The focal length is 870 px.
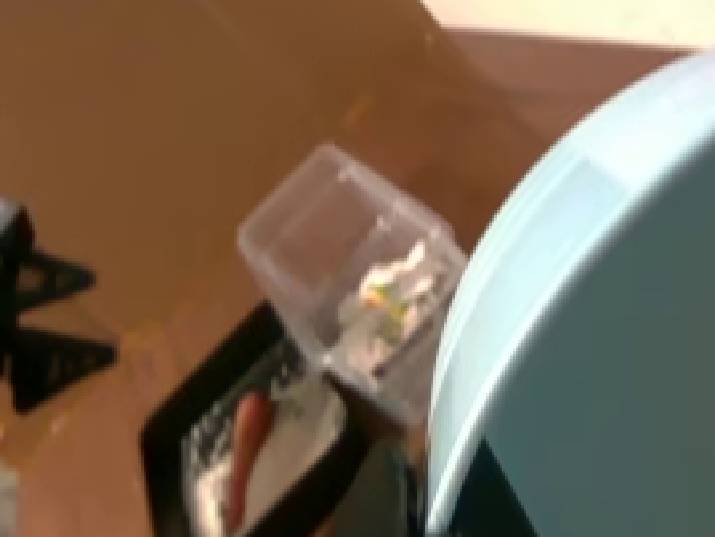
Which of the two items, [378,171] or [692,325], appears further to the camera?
[378,171]

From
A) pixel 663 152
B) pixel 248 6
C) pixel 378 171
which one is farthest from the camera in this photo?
pixel 248 6

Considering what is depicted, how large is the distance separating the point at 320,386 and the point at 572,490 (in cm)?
61.1

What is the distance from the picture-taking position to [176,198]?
3.624 ft

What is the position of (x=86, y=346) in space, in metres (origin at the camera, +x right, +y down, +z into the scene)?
(-0.197, 0.056, 0.652)

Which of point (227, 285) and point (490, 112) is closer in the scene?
point (490, 112)

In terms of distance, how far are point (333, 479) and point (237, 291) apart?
0.437 m

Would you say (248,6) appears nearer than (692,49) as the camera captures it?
No

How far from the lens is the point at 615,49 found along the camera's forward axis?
78.8 centimetres

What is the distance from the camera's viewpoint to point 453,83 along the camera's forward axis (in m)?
0.995

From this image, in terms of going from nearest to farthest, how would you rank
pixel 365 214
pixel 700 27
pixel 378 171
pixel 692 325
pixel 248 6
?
1. pixel 692 325
2. pixel 700 27
3. pixel 365 214
4. pixel 378 171
5. pixel 248 6

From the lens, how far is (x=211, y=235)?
113.6cm

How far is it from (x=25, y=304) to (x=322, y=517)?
0.251 meters

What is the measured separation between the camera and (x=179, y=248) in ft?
3.694

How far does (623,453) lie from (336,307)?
0.632 metres

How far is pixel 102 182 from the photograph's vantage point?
106.7 centimetres

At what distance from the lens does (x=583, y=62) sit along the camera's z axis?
81.0cm

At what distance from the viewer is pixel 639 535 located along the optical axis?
0.492 ft

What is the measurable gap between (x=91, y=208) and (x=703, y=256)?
3.329 ft

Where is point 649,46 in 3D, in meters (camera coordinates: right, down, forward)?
(0.263, -0.200, 0.747)

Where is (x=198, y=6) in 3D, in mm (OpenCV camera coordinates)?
(-194, -320, 1043)

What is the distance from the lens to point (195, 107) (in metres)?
1.079

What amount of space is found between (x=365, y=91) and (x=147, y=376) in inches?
17.99
